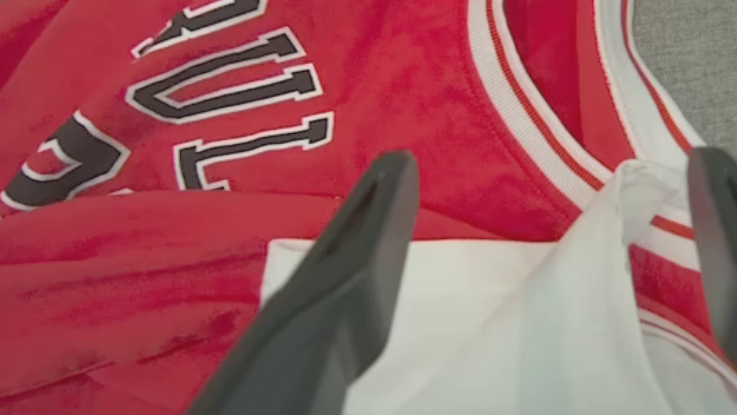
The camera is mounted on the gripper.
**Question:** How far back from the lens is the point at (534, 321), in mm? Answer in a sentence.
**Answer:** From where the picture was taken, the point at (534, 321) is about 165 mm away.

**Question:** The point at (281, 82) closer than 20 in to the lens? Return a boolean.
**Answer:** True

